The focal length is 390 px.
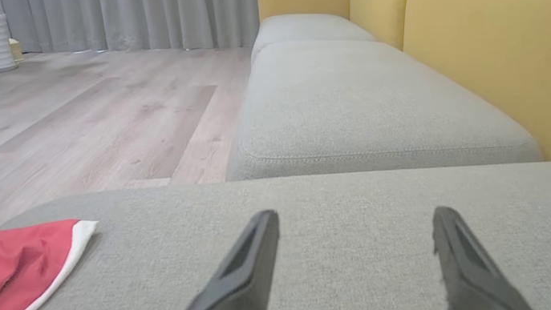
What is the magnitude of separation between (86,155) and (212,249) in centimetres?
139.5

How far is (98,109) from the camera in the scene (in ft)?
7.008

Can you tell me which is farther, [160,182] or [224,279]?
[160,182]

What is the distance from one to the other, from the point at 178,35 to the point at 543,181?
372.3 cm

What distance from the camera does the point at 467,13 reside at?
1013 millimetres

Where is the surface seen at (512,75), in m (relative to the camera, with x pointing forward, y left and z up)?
(0.793, -0.517, 0.179)

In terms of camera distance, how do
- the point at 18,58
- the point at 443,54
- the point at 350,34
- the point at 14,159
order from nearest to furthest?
the point at 443,54 → the point at 14,159 → the point at 350,34 → the point at 18,58

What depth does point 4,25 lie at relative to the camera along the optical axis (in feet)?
10.231

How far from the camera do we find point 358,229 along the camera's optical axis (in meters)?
0.346

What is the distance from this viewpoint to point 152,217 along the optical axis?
1.373ft

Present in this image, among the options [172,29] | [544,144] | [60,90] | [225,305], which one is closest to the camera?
[225,305]

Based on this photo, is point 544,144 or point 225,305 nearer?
point 225,305

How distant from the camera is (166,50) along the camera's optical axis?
12.354 feet

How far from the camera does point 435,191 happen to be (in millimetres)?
401

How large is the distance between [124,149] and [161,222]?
51.40 inches

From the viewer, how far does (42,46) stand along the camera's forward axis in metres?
3.841

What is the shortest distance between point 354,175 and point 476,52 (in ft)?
2.329

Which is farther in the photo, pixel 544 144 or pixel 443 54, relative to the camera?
pixel 443 54

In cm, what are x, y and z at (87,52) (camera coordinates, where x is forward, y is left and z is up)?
(373.1, 157.0, 86.1)

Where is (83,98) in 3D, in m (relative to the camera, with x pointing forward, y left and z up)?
(2.349, 1.016, 0.294)

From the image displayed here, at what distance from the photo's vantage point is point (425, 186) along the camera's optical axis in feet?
1.367

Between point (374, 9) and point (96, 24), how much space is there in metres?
2.704

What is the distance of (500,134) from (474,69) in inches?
15.52
